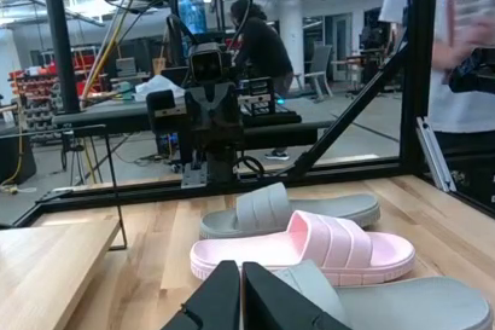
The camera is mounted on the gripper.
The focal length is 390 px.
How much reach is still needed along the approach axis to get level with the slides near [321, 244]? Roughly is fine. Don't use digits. thirty-three centimetres
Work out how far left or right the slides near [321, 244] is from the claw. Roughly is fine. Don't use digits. thirteen centimetres to the right
